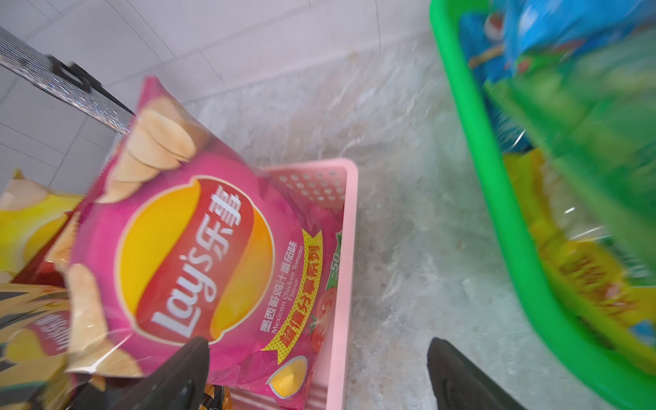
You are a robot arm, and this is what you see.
What's the distance to the spot at (542, 243) from the camera position? Measure in meters. Digits only.
0.159

What's the distance to the spot at (368, 365) from the camera position? Measure in meters. Digits only.
0.233

What's the distance to the spot at (99, 262) from the camera position? Measure in meters. Digits only.
0.118

What's the distance to the spot at (397, 301) from the camera position? Measure in meters. Digits only.
0.243

What's the distance to the spot at (570, 202) from the camera position? Measure in meters. Digits only.
0.147

What's the distance to the spot at (440, 190) from the camera position? Measure in meters. Digits only.
0.265

